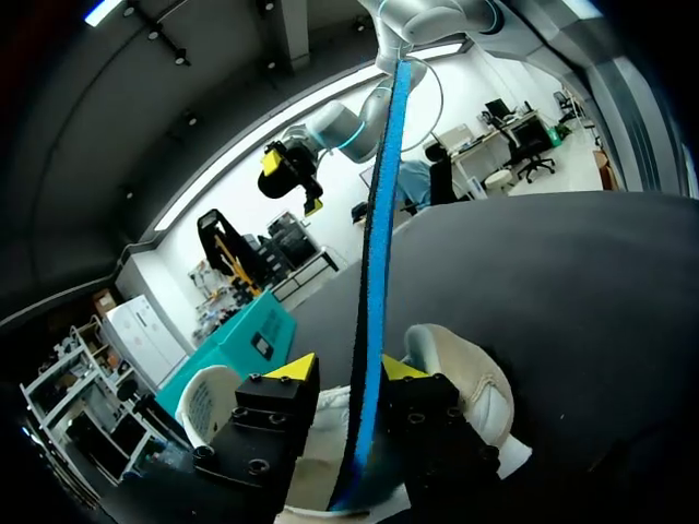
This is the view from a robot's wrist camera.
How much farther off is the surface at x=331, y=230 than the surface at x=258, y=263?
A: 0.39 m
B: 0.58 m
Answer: B
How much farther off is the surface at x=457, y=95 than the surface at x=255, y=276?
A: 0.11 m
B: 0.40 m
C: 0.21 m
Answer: B
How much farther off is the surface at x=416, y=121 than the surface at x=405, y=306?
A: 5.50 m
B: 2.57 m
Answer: B
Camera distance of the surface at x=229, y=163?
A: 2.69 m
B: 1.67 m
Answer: A
